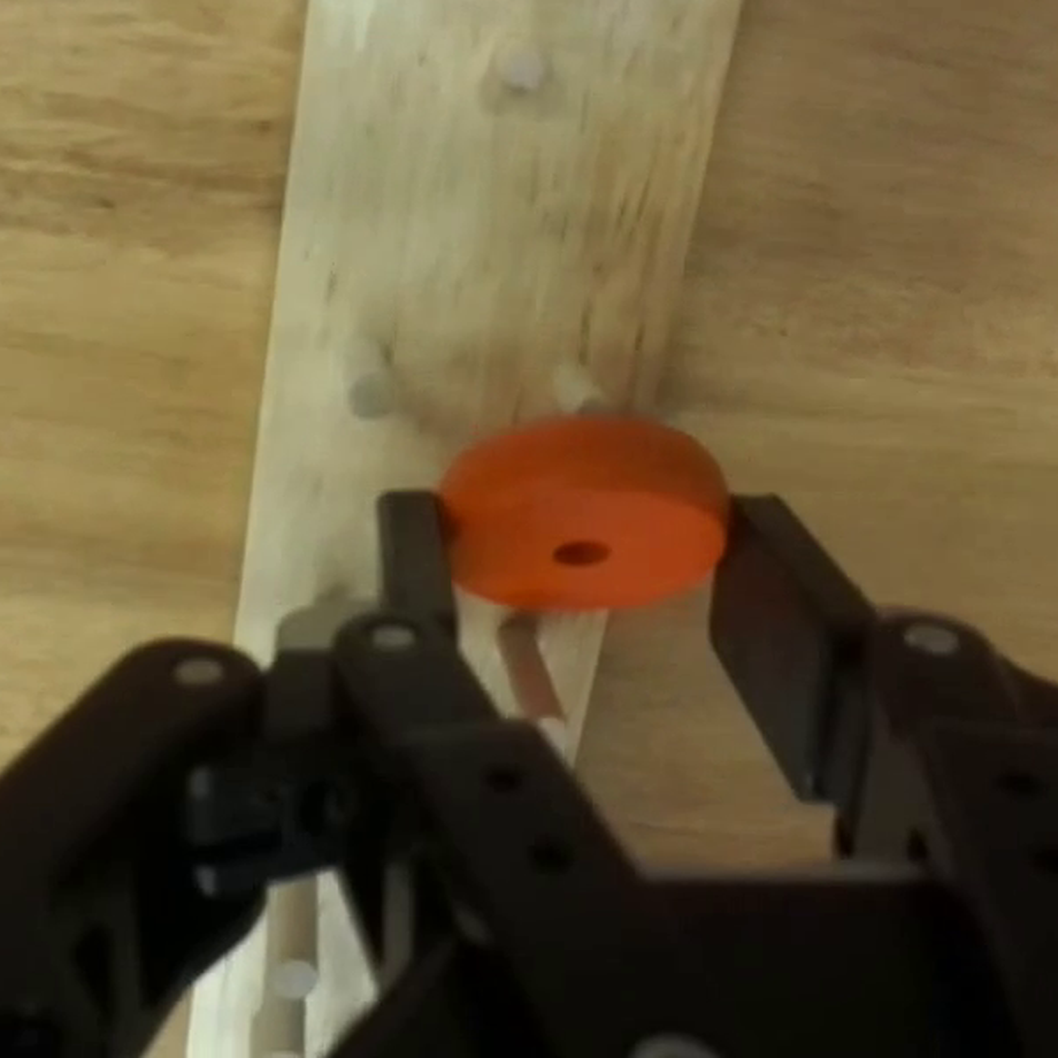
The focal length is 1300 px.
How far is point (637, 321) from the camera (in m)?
0.187
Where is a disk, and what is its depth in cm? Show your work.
Pixel: (582, 483)
Edge pixels: (446, 512), (726, 512)
Apparent size = 726 - 446 = 280 px
True size: about 3.4 cm
Distance = focal length * true size / apparent size = 1300 * 3.4 / 280 = 15.8 cm
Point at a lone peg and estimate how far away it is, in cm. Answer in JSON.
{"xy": [517, 69], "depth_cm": 17.5}
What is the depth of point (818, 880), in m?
0.095
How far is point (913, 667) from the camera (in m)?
0.120
